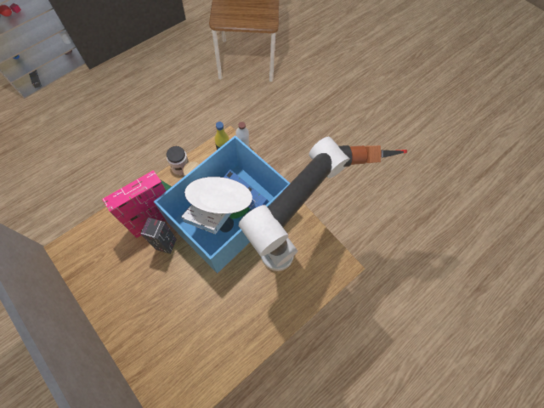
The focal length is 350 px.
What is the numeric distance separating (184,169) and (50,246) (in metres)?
0.611

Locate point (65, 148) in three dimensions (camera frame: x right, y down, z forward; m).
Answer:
(-1.379, -0.371, 2.356)

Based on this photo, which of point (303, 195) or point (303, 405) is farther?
point (303, 405)

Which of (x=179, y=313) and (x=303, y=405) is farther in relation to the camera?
(x=303, y=405)

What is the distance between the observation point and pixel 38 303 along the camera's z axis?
1.027m

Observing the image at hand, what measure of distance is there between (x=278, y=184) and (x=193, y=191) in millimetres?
329

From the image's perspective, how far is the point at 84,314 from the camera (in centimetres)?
130.1

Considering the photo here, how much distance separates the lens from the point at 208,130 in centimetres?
245.6

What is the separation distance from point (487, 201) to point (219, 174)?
6.018ft

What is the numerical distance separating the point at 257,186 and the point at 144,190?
502mm

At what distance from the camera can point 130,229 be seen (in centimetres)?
134.3

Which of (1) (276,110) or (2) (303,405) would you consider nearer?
(2) (303,405)

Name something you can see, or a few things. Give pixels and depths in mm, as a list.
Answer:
- jar [177,159]: 1447 mm
- plate [218,195]: 1316 mm
- box [137,202]: 1229 mm

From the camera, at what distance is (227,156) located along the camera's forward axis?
56.90 inches

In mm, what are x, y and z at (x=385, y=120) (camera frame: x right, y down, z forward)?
(818, -604, 2550)

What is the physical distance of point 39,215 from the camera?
216.4cm

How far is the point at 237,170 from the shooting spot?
1570 millimetres

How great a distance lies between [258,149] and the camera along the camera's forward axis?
7.914ft
